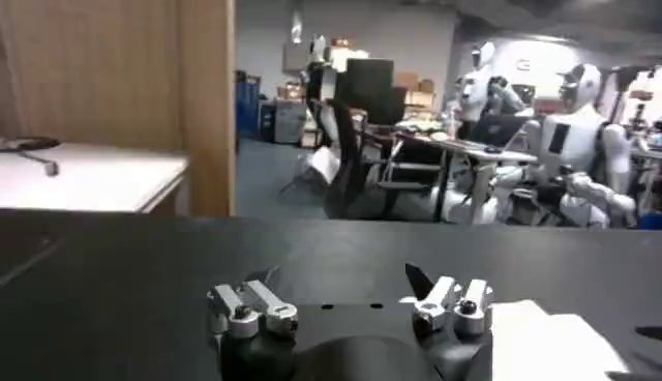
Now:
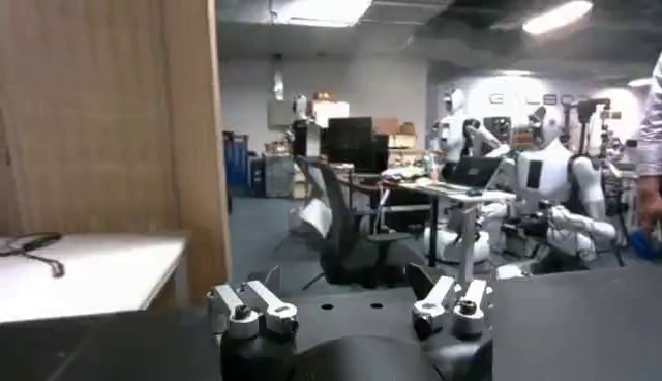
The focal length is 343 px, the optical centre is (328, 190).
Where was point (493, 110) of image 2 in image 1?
[519, 76]
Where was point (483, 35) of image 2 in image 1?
out of view
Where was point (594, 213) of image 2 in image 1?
[615, 185]
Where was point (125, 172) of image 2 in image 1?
[129, 85]
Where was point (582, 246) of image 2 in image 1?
[595, 219]
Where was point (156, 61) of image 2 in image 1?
out of view
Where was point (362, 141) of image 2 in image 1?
[379, 90]
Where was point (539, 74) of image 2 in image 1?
[574, 42]
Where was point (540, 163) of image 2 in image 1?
[567, 127]
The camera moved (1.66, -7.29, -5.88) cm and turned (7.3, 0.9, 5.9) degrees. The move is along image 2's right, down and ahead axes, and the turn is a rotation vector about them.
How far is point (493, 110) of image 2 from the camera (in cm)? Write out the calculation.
Same point in image 1: (519, 76)
Lens distortion: small
Corrected for the turn = (519, 76) rotated by (-7.3, -0.9, -5.9) degrees = (495, 106)
Shift in y = 106 - 110 = -4 px, too small to triangulate
Depth ≈ 690.2 cm
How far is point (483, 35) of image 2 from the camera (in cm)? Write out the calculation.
Same point in image 1: out of view, so can't triangulate
Depth ≈ 683.2 cm
